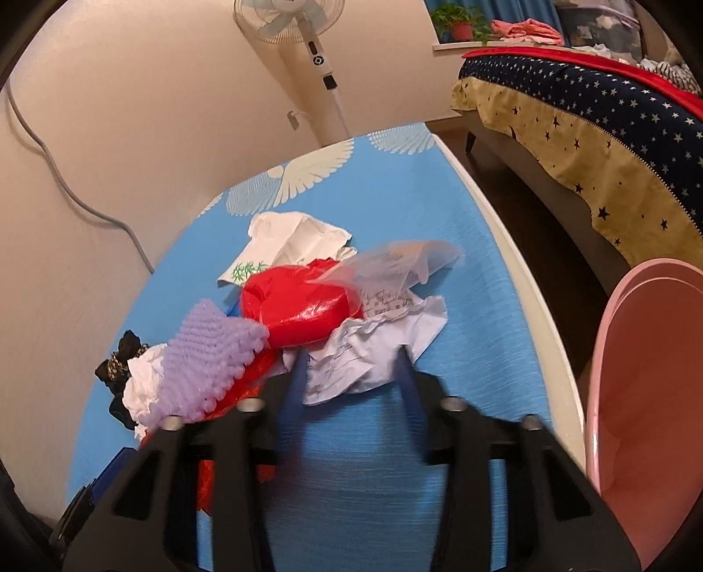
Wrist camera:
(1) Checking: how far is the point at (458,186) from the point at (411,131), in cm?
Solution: ~21.6 centimetres.
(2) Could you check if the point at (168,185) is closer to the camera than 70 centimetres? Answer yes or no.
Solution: Yes.
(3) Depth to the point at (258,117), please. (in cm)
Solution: ~74.4 centimetres.
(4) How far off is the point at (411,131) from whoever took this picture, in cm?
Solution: ~37.0 centimetres.
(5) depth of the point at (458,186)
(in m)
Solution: ~0.222 metres.
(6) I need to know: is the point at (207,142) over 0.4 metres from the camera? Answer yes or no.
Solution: Yes.
